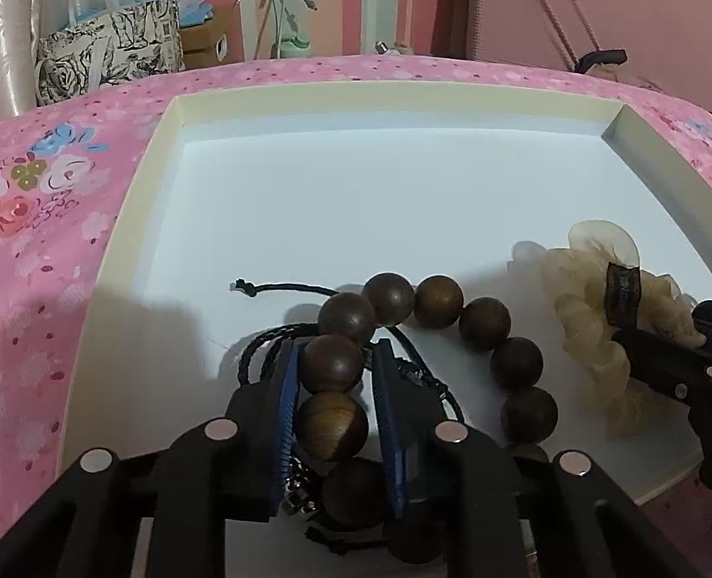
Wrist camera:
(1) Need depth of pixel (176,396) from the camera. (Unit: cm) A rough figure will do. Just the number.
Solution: 13
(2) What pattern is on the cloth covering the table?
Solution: The pink cloth has a floral pattern with small spots.
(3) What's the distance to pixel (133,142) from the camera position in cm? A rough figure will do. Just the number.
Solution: 23
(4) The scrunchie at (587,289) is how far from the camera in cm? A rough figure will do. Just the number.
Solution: 14
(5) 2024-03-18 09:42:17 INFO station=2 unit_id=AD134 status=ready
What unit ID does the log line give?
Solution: The unit ID is AD134.
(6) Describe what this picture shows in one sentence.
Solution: A black gripper is reaching around a dark wooden bead bracelet in a shallow white tray, with a beige scrunchie to the right and a pink cloth underneath.
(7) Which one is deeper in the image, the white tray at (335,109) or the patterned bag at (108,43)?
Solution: patterned bag
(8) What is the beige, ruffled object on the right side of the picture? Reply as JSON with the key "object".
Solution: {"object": "scrunchie"}
